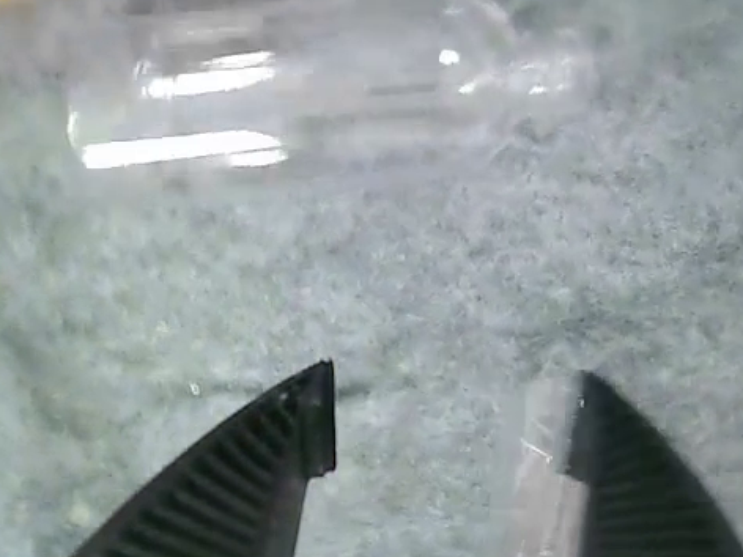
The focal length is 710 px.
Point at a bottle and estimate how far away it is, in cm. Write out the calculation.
Position in the image: (380, 85)
Opposite edges: (71, 113), (585, 65)
Size in the image = √((585 - 71)² + (113 - 65)²) = 516 px
True size ≈ 13.8 cm
Depth = focal length · true size / size in the image = 710 · 13.8 / 516 = 19.0 cm
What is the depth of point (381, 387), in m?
0.226
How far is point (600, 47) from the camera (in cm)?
18.6
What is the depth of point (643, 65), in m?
0.189
